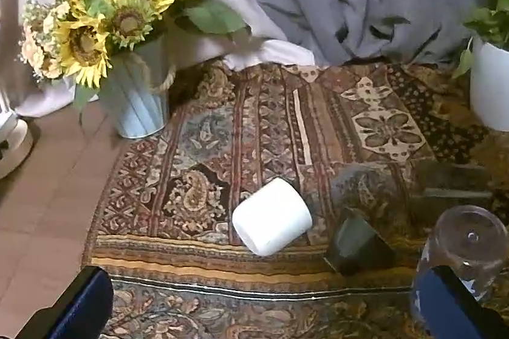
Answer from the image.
Q1. Report the vector from the camera to the sunflower vase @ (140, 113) as three numbers in centimeters, with axes x forward, y left, z up.
A1. 56.2, 19.8, 7.4

Q2. Where would the white cup be in the camera's coordinate system (x forward, y left, z up)? Give x, y, z in centimeters.
A2. 37.3, -0.6, -5.7

